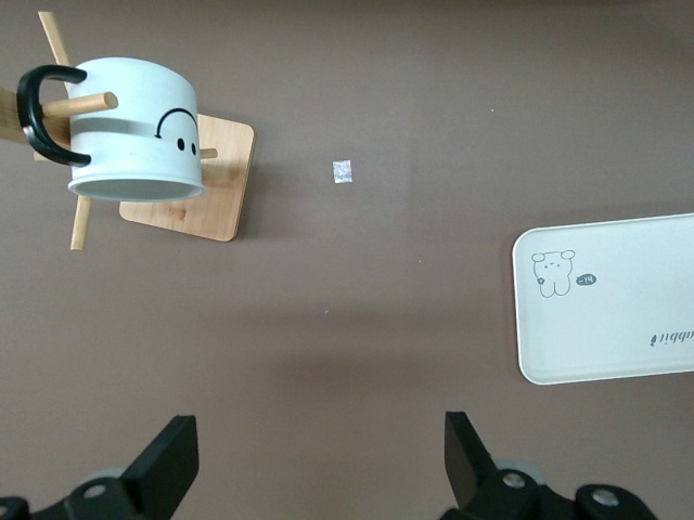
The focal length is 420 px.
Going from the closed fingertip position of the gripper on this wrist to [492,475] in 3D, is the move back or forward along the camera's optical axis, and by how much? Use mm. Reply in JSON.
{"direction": "back", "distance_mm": 54}

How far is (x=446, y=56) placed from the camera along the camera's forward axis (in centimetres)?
55.5

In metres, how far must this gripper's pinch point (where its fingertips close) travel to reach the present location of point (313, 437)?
0.478

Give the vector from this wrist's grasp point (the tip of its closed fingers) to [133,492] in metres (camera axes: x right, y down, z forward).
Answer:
(-0.047, -0.002, -0.053)

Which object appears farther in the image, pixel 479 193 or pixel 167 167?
pixel 479 193

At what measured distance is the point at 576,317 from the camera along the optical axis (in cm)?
58.2

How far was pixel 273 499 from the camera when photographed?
2.008 ft

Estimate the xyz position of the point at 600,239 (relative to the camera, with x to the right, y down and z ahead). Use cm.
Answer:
(34.2, -3.4, 57.1)

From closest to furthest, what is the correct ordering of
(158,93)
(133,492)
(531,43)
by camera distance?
(133,492) < (158,93) < (531,43)

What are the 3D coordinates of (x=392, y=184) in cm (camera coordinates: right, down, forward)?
(5.6, -10.9, 57.1)

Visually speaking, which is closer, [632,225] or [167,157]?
[167,157]

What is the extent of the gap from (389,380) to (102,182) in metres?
0.435

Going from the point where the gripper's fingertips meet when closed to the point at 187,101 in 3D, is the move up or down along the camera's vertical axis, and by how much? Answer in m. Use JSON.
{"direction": "up", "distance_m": 0.186}

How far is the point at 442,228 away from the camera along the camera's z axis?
575mm

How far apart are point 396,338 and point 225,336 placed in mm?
241

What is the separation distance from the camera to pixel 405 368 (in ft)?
1.943

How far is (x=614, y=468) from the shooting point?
60.1 cm

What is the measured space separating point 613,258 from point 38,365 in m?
0.825

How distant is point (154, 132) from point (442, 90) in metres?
0.400

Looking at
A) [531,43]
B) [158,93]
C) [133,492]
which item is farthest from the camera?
[531,43]

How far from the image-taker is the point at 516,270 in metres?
0.576

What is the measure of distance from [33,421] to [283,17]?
67.3 centimetres

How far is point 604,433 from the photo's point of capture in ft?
1.958

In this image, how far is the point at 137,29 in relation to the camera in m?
0.557

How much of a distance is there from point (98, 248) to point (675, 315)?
80.8 cm

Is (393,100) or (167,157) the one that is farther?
(393,100)

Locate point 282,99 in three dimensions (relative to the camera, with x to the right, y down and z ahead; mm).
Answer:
(-91, -223, 563)
